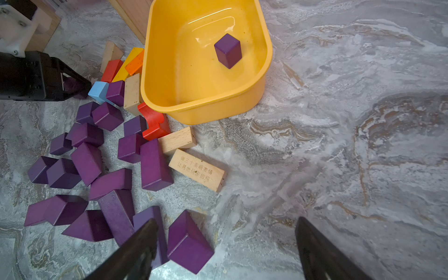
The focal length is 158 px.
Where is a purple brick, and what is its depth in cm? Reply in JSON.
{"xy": [189, 242], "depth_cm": 16.1}
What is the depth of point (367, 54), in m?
0.208
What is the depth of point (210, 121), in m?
0.222
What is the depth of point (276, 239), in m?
0.164
